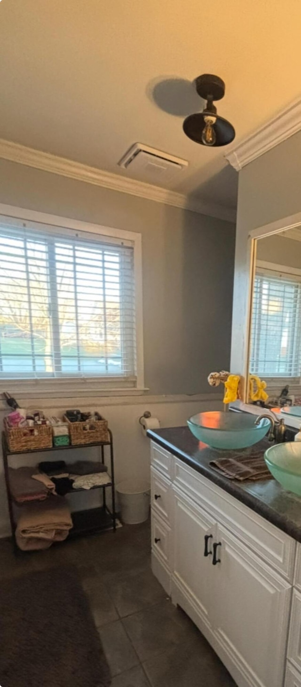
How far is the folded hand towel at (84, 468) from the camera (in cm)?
207.8
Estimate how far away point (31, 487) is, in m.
1.768
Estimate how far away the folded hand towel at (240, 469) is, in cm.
118.5
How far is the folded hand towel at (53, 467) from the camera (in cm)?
203.9
